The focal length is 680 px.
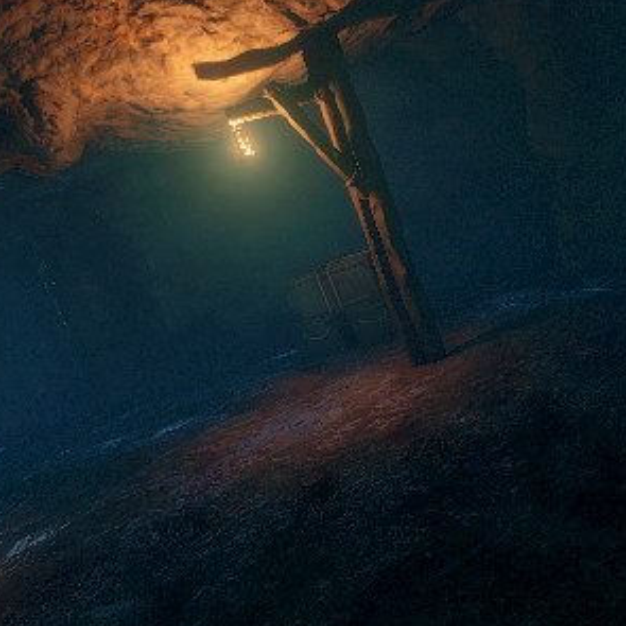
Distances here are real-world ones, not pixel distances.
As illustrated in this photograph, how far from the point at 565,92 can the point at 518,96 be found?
5.93ft

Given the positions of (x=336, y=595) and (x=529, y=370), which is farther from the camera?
(x=529, y=370)

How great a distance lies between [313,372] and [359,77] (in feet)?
21.3

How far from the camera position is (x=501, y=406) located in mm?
6989

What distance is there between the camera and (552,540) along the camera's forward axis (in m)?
4.09

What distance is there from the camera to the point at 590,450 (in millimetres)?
5099

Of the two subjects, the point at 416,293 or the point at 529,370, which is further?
the point at 416,293

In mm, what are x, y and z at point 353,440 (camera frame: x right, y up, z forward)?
(492, -1516, 7780)

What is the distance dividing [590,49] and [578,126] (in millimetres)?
1154

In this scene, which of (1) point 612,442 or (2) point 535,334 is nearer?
(1) point 612,442

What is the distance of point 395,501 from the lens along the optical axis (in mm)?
5469

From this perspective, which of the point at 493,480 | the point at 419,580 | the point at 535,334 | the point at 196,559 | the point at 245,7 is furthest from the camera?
the point at 535,334

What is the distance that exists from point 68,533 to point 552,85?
392 inches

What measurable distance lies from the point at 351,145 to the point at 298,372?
15.4ft

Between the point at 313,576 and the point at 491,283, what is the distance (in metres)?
11.4

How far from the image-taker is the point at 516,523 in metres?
4.52

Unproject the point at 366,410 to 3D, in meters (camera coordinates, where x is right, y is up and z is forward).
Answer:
(0.71, -1.30, 8.70)

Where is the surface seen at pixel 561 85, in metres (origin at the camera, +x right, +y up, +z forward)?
(4.13, 3.64, 11.46)

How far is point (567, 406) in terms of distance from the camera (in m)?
6.24

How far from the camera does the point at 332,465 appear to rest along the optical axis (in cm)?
727

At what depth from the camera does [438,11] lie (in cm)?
1113

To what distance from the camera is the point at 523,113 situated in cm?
1345

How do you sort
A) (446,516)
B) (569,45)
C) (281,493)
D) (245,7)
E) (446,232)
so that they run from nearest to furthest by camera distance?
(446,516) < (281,493) < (245,7) < (569,45) < (446,232)
